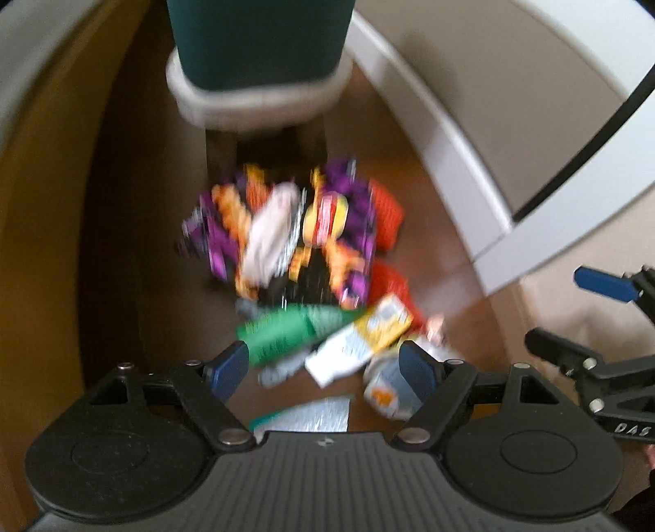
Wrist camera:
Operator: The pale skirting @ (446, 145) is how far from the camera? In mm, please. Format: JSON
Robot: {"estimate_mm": 448}
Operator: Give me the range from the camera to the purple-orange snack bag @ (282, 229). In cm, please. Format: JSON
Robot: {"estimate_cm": 37.0}
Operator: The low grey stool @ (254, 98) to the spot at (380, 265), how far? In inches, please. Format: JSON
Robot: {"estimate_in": 10.4}
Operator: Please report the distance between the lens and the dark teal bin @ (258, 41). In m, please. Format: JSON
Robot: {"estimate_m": 0.248}
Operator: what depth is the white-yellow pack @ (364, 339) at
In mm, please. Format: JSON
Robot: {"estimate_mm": 352}
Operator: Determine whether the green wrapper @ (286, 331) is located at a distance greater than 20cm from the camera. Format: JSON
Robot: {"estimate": true}
